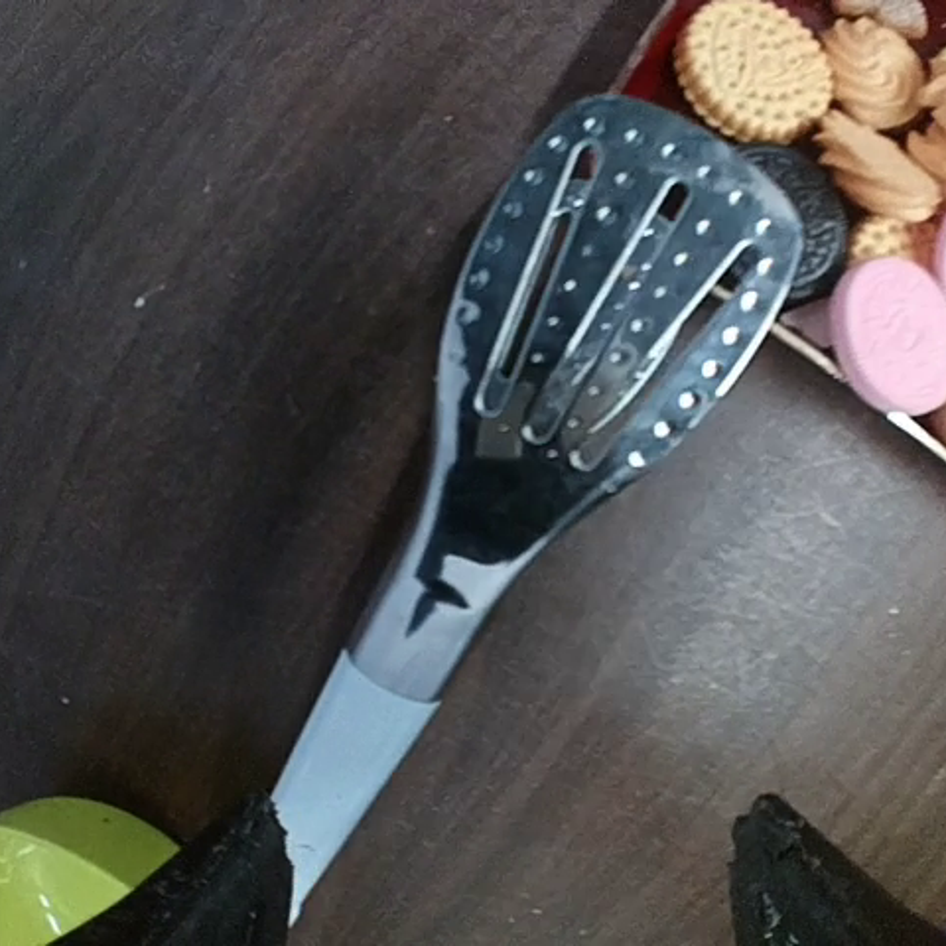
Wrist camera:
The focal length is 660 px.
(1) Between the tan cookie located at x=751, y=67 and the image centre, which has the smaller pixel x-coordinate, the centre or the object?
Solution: the centre
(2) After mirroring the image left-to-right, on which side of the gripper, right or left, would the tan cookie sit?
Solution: left
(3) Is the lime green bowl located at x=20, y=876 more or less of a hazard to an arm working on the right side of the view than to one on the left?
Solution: less
